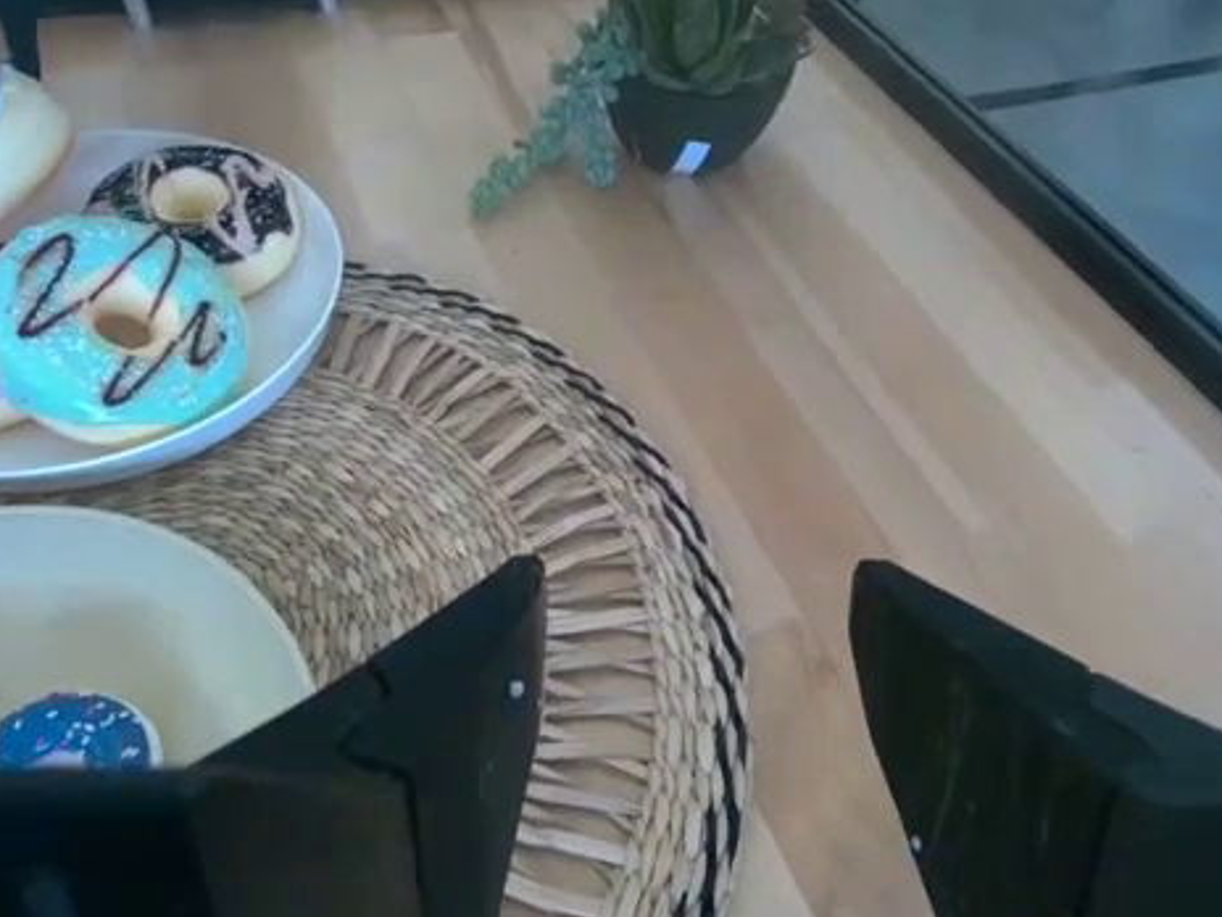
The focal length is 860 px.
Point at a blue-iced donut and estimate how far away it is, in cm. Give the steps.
Pixel: (109, 322)
Edges: (73, 216), (146, 436)
Apparent size = √((146 − 73)² + (436 − 216)²) = 232 px
Physical size ≈ 8.2 cm
Depth = focal length × physical size / apparent size = 860 × 8.2 / 232 = 30.4 cm
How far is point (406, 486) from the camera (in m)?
0.314
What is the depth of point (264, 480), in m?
0.308
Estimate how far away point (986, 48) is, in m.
2.603
